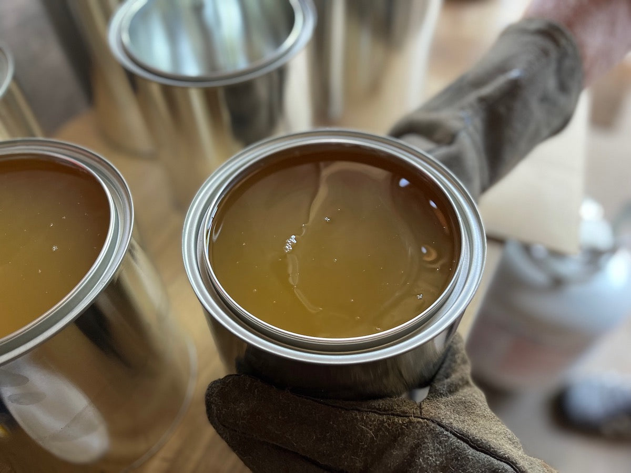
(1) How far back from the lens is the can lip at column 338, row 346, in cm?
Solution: Roughly 28.4 centimetres
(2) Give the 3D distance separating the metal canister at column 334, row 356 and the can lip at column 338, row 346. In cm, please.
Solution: Roughly 0.4 centimetres
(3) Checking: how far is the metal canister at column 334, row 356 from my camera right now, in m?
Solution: Roughly 0.285 metres
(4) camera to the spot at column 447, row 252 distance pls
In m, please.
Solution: Roughly 0.319 metres
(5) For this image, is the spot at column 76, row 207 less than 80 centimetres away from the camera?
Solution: Yes
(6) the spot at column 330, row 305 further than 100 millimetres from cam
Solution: Yes
